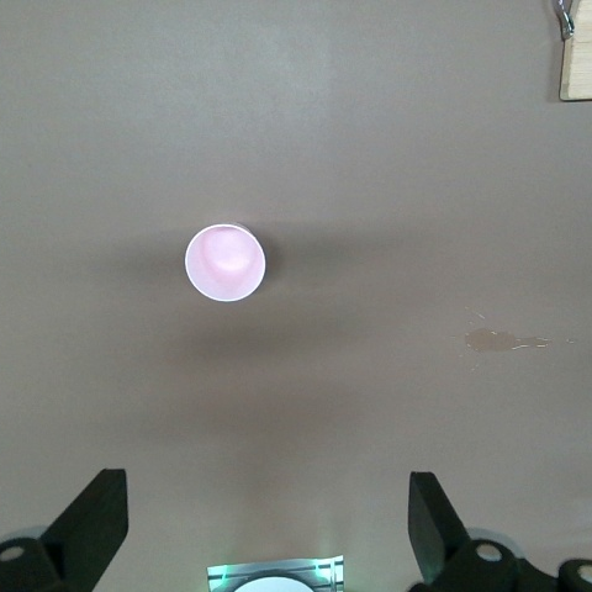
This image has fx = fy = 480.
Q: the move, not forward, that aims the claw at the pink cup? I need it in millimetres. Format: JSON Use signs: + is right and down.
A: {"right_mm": -75, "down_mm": -80}
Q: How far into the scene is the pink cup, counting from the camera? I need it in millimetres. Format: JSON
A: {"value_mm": 534}
